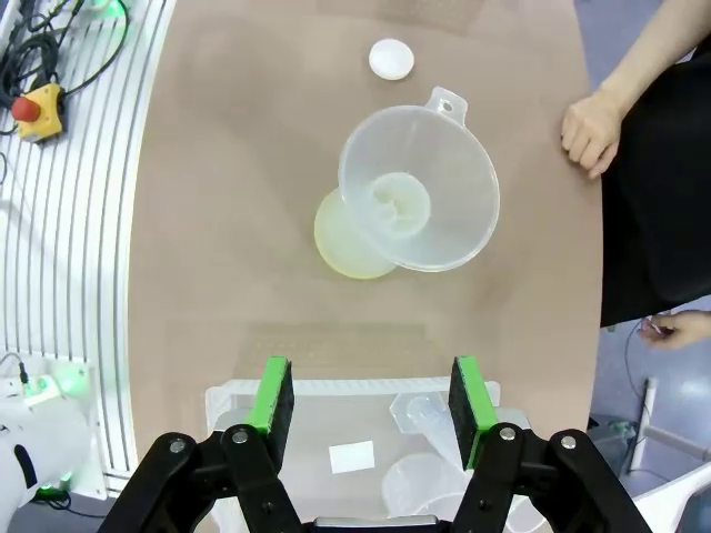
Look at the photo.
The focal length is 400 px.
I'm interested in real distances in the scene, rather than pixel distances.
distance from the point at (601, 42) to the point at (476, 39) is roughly 1683mm
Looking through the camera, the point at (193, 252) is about 412mm away.
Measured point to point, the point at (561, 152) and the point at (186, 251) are 481mm apart.
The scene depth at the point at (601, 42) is 1501mm.
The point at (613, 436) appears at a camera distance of 1031mm.
